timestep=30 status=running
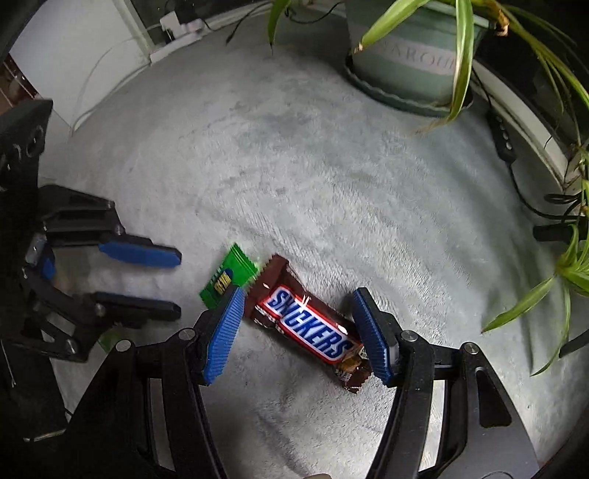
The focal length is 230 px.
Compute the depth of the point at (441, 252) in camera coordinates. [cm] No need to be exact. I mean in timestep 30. 13
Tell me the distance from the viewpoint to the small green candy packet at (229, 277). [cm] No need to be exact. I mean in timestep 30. 13
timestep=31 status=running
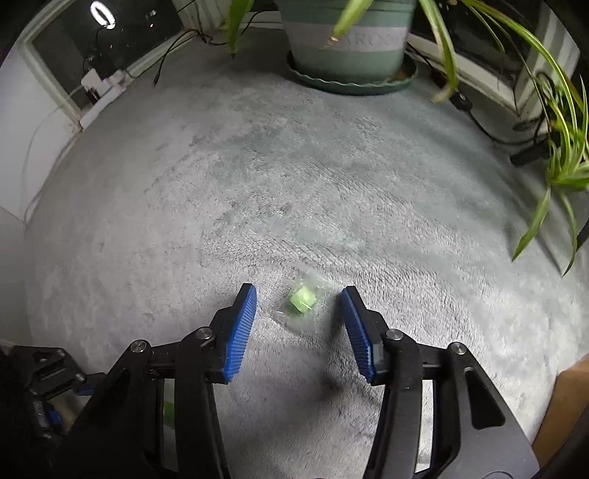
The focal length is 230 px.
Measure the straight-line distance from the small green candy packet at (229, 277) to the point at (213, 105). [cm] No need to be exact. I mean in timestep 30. 20
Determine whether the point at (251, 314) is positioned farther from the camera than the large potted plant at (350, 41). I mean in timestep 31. No
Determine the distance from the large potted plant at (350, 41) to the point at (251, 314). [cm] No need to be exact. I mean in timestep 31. 21
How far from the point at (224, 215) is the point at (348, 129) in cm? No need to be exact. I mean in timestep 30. 12
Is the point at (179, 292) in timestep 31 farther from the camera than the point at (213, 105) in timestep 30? No
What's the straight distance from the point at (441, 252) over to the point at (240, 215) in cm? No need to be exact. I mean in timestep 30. 14
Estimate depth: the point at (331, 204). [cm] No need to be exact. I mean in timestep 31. 14
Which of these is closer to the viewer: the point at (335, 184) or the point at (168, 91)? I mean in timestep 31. point at (335, 184)
